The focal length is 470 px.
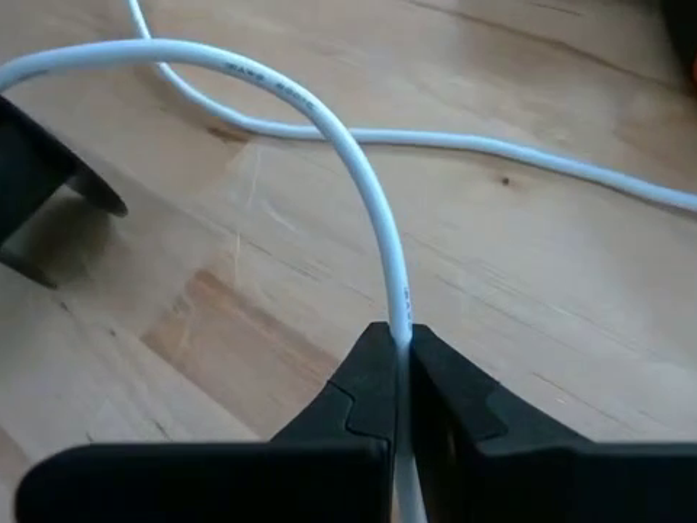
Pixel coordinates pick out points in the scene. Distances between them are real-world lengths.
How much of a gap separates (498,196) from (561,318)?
0.148ft

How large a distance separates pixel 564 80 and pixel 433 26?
0.060m

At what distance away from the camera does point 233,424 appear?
0.135 meters

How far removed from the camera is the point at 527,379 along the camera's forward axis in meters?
0.129

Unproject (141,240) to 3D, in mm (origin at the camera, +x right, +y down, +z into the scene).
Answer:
(-75, -8, 169)

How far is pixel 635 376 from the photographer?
12.5 cm

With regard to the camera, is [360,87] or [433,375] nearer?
[433,375]

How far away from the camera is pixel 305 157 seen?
0.176 m

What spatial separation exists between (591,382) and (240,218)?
0.402 ft

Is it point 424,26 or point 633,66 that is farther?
point 424,26

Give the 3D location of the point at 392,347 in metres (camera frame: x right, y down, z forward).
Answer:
(0.009, 0.017, 0.090)

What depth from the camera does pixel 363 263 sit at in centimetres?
15.2

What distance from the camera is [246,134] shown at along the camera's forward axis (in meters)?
0.185

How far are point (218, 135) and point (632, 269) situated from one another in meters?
0.154

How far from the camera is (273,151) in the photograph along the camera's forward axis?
0.179 meters

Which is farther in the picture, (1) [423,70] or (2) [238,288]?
(1) [423,70]

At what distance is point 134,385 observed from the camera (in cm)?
14.5

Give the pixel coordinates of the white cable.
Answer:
[400,311]

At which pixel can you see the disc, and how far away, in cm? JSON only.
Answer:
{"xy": [2, 173], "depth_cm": 13.9}
